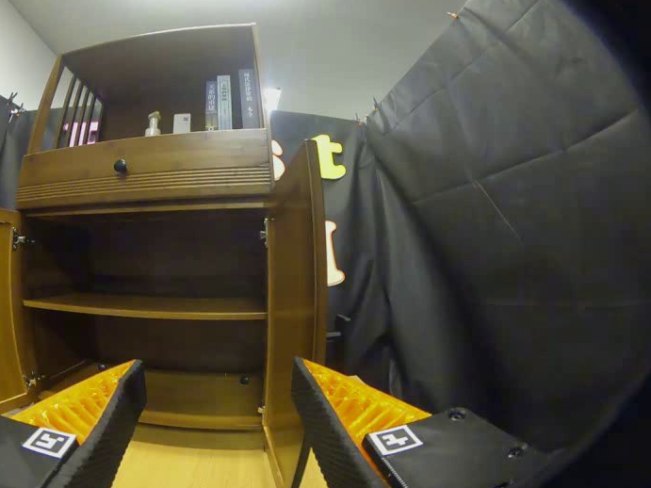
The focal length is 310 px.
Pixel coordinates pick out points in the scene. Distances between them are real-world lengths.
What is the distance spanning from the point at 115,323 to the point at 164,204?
59.2cm

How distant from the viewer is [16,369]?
1.110 feet

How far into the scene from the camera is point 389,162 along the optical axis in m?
1.293

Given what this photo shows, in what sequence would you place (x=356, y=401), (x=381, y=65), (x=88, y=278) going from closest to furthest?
1. (x=356, y=401)
2. (x=88, y=278)
3. (x=381, y=65)

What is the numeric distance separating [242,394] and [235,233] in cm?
52.4

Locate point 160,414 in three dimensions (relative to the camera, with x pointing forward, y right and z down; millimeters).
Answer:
(519, -332, 459)

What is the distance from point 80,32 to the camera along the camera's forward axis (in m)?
0.966

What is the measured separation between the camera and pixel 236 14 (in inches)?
49.61

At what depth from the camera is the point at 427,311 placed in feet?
3.393

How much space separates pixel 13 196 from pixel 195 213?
3.304ft

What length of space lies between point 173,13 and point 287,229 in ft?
6.015

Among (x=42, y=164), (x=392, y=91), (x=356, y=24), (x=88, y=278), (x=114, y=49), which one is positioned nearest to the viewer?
(x=42, y=164)

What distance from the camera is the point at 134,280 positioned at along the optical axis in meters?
0.762

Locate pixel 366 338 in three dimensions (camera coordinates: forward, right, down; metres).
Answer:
(1.353, 0.213, 0.486)

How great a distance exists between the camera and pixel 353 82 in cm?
172.3

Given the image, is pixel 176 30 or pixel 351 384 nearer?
pixel 351 384

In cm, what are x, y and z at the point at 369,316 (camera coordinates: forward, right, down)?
(135.9, 21.9, 36.5)

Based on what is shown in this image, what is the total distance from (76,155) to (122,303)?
37.8cm

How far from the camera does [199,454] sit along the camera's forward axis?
48.4 cm

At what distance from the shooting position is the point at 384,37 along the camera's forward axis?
1.584 meters

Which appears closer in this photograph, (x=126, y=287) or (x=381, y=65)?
(x=126, y=287)

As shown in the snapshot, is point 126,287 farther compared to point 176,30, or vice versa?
point 126,287

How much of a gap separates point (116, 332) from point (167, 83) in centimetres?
95.1
